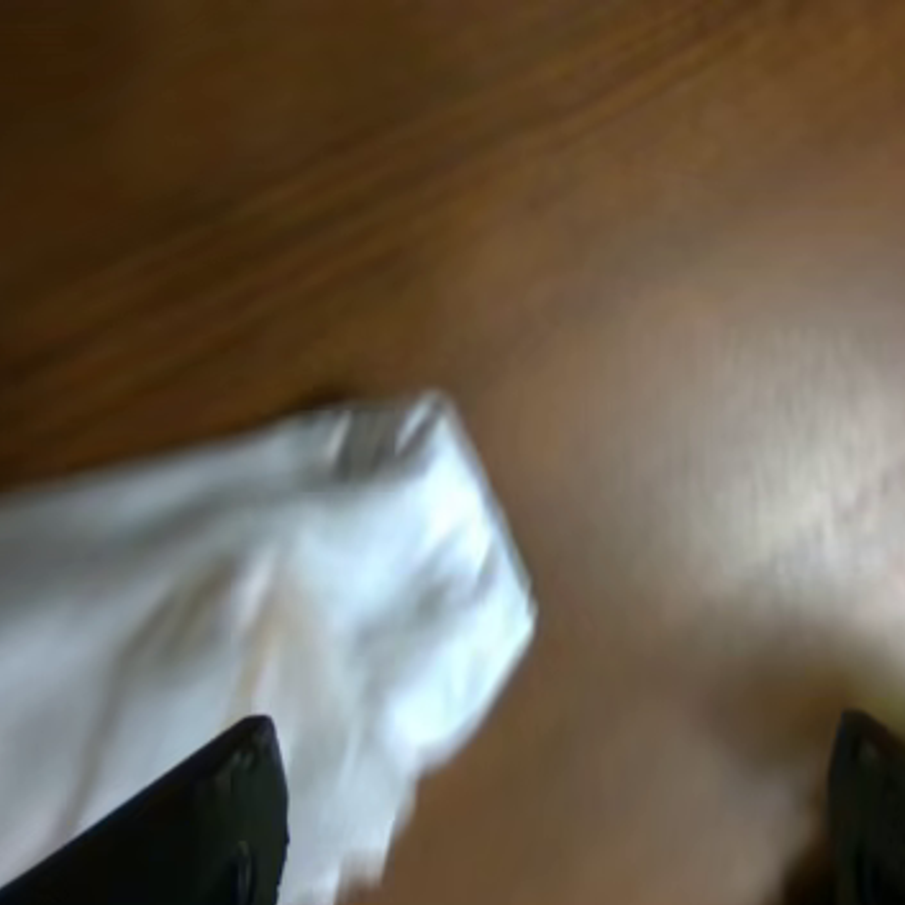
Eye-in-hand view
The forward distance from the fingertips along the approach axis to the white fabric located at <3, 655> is 11.9 cm.
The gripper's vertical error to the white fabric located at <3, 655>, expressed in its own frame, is 8.3 cm down.
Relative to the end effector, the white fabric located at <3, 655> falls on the left.
